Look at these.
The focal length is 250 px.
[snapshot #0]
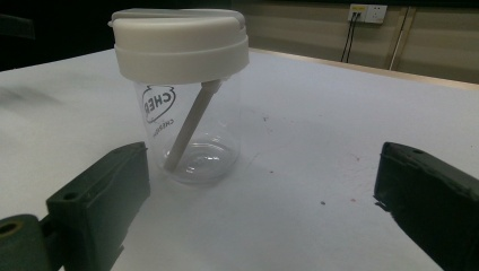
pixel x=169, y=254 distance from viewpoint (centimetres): 15.0
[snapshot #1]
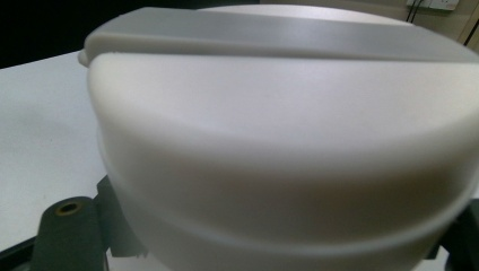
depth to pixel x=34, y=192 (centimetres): 16.6
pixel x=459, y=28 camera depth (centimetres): 101.9
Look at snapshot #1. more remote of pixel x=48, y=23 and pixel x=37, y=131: pixel x=48, y=23
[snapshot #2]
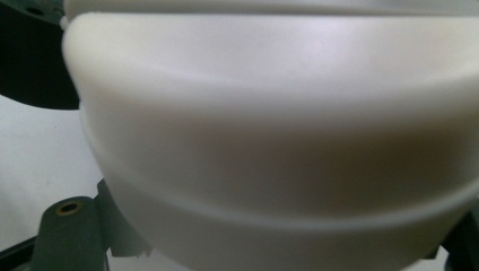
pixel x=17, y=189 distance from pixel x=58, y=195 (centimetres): 2.9
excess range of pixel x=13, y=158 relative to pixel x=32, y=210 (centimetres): 3.1
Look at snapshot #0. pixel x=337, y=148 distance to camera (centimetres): 24.4
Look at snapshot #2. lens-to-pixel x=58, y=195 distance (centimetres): 15.6
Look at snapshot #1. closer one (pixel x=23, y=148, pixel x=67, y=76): pixel x=23, y=148
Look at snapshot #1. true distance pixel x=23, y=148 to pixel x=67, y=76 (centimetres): 14.4
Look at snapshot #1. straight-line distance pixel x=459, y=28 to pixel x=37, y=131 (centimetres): 142.8
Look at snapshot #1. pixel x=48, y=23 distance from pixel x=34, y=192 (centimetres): 40.6
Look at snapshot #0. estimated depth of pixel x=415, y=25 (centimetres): 121.5
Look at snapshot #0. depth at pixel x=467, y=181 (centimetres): 6.7
